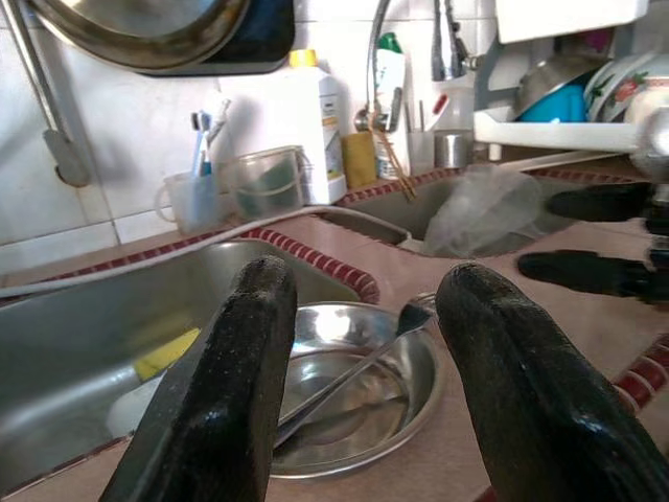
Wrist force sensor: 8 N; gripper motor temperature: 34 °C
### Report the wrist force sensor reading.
The wrist force sensor reads 8 N.

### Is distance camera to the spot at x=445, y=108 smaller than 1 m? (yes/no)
Yes.

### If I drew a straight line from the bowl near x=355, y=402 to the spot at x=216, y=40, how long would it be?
The bowl near x=355, y=402 and the spot at x=216, y=40 sit about 0.497 m from each other.

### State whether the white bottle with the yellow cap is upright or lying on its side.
Upright

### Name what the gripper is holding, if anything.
Nothing

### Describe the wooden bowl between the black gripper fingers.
The bowl between the fingers is not wooden; it is shiny silver metal.

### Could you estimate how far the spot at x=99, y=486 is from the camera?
Seen from the camera, the spot at x=99, y=486 lies at a depth of 0.210 m.

